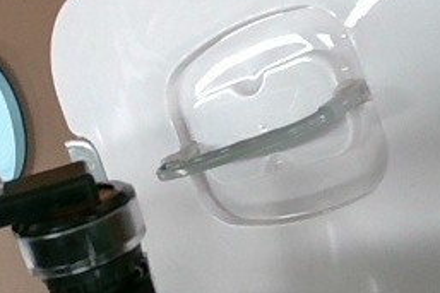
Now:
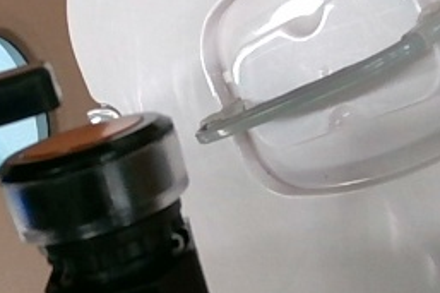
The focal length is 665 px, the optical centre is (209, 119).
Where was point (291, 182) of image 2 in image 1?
[236, 213]
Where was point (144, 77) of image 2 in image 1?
[116, 117]
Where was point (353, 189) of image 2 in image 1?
[284, 222]
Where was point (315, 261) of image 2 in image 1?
[253, 280]
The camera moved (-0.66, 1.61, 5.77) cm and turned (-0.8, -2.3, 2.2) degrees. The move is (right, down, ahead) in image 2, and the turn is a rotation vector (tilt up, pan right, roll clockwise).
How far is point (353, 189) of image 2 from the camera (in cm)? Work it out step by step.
Match in image 1: (284, 222)
Lens distortion: small
Without the rotation = (284, 222) rotated by (0.8, 2.3, -2.2) degrees = (315, 210)
Parallax in x = 315 − 353 = -38 px
Pixels from centre = 315 − 209 = 106 px
Depth = (focal length × move right − pixels from centre × move ahead) ÷ parallax = (665 × (-0.66) − 106 × 5.77) ÷ (-38) = (-438.9 − 611.62) ÷ (-38) = -1050.52 ÷ (-38) = 27.6 cm
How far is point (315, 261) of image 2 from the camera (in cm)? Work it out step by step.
Match in image 1: (253, 280)
Lens distortion: small
Without the rotation = (253, 280) rotated by (0.8, 2.3, -2.2) degrees = (286, 268)
Parallax in x = 286 − 315 = -29 px
Pixels from centre = 286 − 209 = 77 px
Depth = (focal length × move right − pixels from centre × move ahead) ÷ parallax = (665 × (-0.66) − 77 × 5.77) ÷ (-29) = (-438.9 − 444.29) ÷ (-29) = -883.19 ÷ (-29) = 30.5 cm
